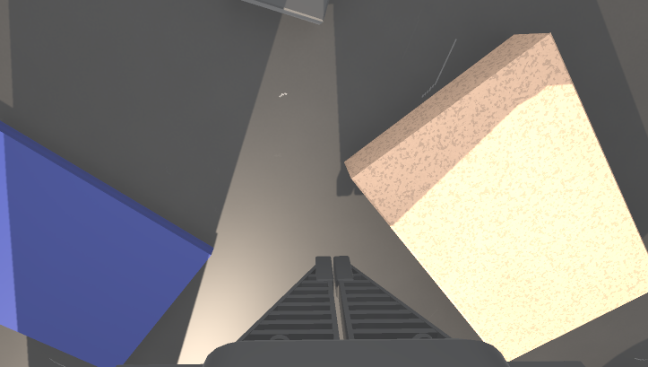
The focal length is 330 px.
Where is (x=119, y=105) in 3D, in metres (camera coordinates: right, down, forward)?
(-0.079, -0.030, 0.121)

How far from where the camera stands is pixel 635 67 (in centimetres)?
13.4

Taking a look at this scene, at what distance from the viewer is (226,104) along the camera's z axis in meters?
0.124

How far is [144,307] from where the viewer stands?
0.152 meters

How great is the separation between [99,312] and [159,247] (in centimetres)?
5.1

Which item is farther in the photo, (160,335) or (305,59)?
(160,335)

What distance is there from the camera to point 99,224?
0.133 metres

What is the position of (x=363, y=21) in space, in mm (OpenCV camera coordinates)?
(13, -57, 118)

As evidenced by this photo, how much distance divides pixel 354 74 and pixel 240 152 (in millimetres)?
54

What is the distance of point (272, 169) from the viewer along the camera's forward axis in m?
0.136

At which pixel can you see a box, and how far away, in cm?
[509, 199], 12.8 cm

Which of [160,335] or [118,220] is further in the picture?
[160,335]

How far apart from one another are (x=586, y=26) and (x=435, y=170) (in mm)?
76

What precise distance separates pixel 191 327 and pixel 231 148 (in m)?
0.102

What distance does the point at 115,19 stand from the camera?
0.110 m

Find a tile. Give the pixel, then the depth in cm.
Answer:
(57, 252), 13.6 cm

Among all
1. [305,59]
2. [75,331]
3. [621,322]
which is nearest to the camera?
[305,59]

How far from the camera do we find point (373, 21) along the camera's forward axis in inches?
4.66

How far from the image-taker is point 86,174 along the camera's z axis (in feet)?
0.421
